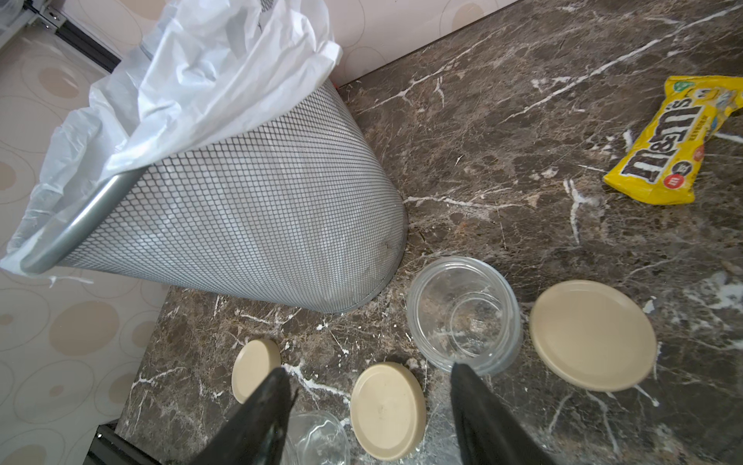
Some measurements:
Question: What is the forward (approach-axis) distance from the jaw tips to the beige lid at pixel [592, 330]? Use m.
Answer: approximately 0.097m

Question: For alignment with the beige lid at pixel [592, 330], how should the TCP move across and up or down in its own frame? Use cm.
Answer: 18.3cm right / 7.7cm down

